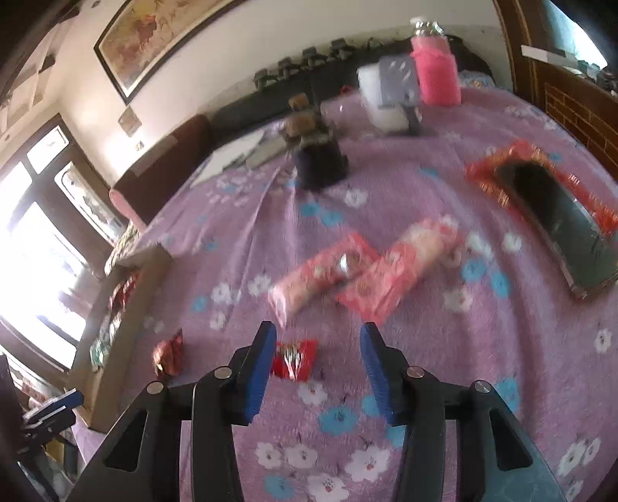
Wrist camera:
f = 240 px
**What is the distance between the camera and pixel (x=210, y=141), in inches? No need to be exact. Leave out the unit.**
60

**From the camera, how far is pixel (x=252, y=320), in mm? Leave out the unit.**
195

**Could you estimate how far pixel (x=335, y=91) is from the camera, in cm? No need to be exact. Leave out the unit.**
108

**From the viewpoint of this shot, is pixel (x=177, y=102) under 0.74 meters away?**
No.

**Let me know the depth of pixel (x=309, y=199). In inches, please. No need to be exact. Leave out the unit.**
10

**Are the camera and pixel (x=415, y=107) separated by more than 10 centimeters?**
Yes.

